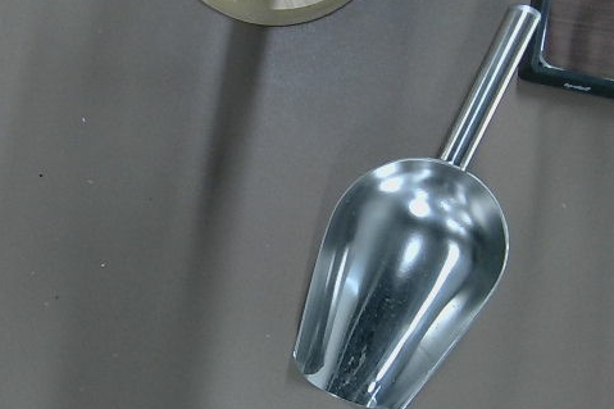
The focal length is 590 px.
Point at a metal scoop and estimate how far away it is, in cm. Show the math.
Pixel: (410, 264)
Opposite edges: (380, 166), (506, 254)
Size in pixels = √((506 - 380)² + (254 - 166)²) = 154 px
Real size ≈ 8.3 cm
Depth = focal length · real size / size in pixels = 590 · 8.3 / 154 = 31.8 cm
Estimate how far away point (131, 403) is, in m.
0.358
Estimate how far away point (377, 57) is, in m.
0.376
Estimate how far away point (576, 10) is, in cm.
37.3
